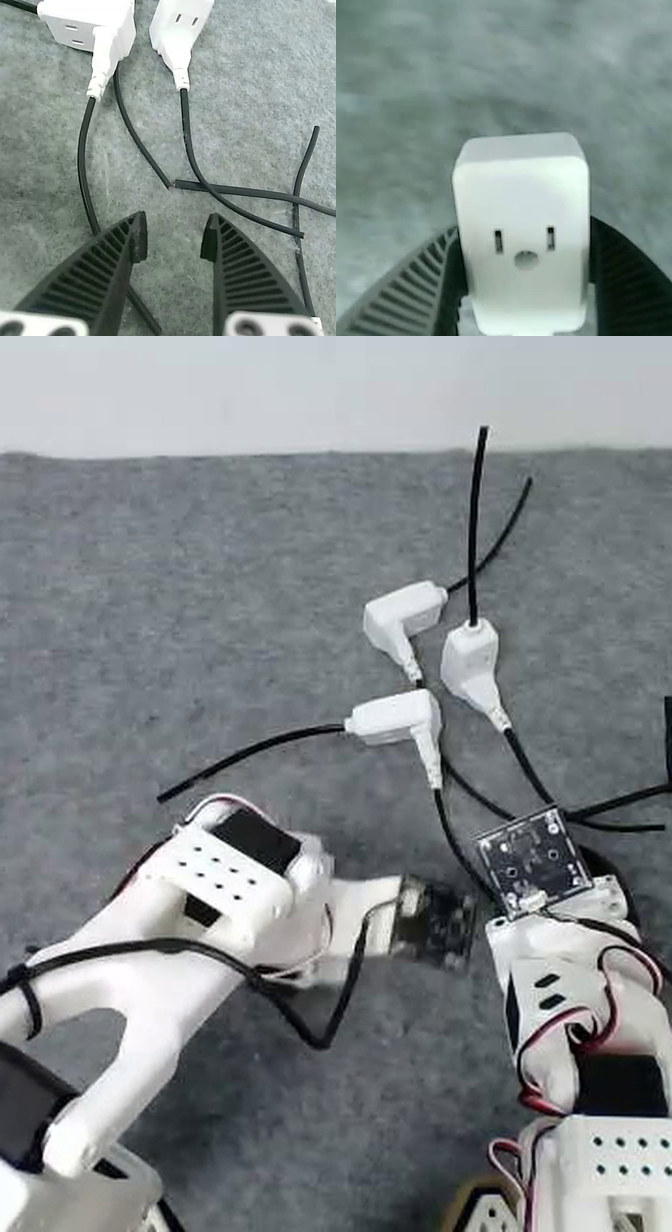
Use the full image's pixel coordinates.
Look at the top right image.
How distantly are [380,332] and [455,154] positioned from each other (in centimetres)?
6.0

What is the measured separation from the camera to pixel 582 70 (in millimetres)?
117

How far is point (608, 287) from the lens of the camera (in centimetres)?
9.5

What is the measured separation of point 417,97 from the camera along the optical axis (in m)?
0.127

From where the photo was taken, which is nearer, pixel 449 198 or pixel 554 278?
pixel 554 278

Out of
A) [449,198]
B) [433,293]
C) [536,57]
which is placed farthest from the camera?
[449,198]

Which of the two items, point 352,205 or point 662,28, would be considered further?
point 352,205

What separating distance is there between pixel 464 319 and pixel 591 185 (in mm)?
70

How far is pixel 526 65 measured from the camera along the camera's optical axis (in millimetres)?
119

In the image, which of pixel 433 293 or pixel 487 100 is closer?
pixel 433 293

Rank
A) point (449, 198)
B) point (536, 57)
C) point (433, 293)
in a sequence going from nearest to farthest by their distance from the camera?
point (433, 293), point (536, 57), point (449, 198)

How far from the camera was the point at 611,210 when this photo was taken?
13.4 centimetres

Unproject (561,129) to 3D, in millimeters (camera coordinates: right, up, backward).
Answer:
(17, 11, -125)

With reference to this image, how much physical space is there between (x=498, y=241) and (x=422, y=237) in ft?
0.152

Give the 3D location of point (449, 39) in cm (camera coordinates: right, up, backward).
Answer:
(-1.4, 3.5, -11.8)

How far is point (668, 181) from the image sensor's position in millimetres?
127

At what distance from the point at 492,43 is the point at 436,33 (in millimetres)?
15

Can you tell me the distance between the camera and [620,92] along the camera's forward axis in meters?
0.118

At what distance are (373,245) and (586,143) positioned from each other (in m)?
0.079

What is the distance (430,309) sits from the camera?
91 millimetres

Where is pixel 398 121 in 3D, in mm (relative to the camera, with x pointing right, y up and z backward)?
(-31, 14, -131)

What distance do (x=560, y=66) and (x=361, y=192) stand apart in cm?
7.5

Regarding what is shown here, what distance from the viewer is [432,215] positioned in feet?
0.470
